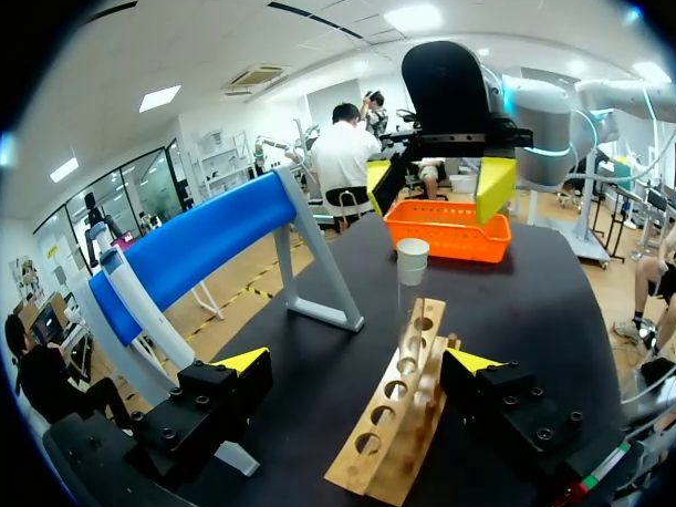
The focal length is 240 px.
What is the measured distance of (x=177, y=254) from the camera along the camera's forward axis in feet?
0.621

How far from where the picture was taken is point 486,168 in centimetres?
12.0

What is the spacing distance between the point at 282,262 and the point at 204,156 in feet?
14.604

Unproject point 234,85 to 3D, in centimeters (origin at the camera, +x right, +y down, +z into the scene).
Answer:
(-189.1, -298.4, 307.7)

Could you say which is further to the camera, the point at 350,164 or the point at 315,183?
the point at 315,183

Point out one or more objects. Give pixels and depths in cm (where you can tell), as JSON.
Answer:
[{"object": "rack", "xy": [404, 404], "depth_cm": 17.1}, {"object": "tube", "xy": [409, 267]}]

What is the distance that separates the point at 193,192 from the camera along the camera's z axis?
13.107ft

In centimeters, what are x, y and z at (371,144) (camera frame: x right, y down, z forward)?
(21.2, -73.5, 144.9)

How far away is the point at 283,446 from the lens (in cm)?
21.6

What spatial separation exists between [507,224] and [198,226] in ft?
1.913

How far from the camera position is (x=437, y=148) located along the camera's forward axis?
7.01 inches

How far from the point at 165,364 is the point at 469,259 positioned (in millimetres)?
2077

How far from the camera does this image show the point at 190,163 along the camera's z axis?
3688mm

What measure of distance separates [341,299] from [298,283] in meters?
0.205

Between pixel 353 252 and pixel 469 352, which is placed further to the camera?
pixel 353 252

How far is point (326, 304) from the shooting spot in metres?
0.451

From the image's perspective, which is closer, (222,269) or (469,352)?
(469,352)

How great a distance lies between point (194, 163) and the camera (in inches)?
146.87
